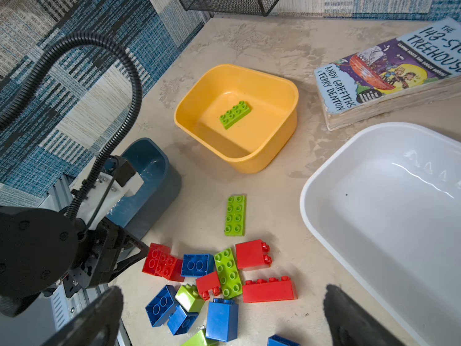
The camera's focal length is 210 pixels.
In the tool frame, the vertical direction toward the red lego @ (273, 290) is down.
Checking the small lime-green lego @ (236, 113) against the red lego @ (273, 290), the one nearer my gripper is the red lego.
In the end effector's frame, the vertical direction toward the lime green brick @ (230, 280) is down.
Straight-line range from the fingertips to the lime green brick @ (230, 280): 227 millimeters.
